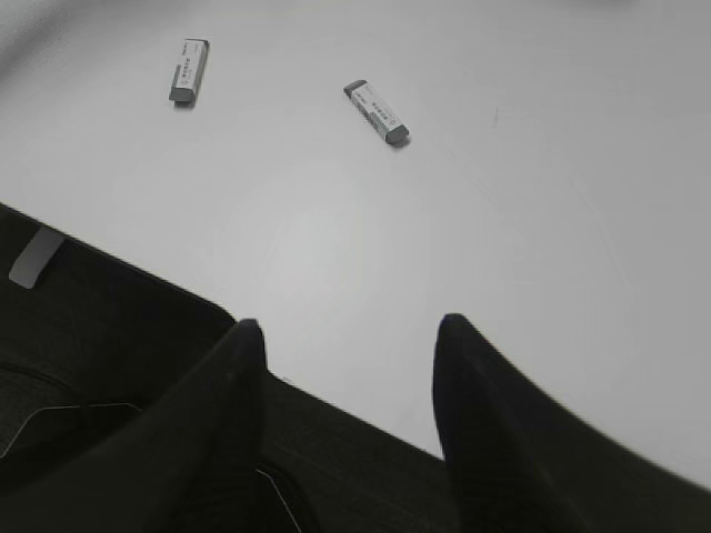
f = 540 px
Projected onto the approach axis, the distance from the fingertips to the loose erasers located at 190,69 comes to 32.5 centimeters.
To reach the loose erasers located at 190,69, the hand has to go left.
